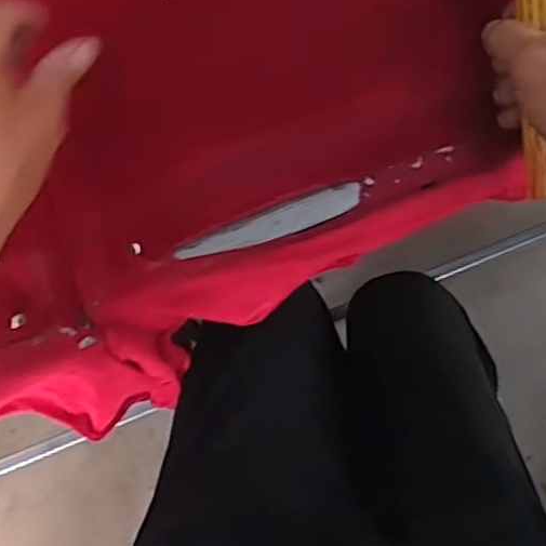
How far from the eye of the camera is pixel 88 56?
0.386m

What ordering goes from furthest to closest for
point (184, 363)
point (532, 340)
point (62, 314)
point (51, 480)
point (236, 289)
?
point (532, 340) > point (51, 480) > point (184, 363) > point (236, 289) > point (62, 314)

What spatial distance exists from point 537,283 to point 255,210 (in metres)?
0.847

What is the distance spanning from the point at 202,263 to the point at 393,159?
14.5cm

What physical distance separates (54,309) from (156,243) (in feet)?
0.249

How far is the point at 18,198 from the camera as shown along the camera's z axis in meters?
0.347

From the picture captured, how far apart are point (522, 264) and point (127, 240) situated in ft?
2.943

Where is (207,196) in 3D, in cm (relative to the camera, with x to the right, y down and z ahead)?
(-4.5, -5.4, 45.4)

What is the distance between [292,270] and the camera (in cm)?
51.7

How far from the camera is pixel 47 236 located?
1.454 ft

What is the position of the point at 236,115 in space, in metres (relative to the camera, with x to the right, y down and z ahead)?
(-0.026, -0.113, 0.463)

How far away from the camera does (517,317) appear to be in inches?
48.07

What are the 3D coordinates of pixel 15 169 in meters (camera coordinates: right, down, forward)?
(-0.134, -0.055, 0.343)

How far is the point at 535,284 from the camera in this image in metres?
1.163

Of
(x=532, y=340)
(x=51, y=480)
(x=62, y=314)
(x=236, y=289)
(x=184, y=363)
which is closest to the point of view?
(x=62, y=314)

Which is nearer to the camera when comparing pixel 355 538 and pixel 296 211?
pixel 296 211

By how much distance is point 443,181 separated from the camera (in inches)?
17.56

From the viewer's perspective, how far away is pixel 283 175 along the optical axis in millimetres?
451

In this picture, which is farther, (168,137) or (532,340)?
(532,340)

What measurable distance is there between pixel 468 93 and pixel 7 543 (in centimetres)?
95.9

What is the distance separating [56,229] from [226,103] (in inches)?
5.71

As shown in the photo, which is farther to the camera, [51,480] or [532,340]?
[532,340]

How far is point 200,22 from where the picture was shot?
0.472 metres
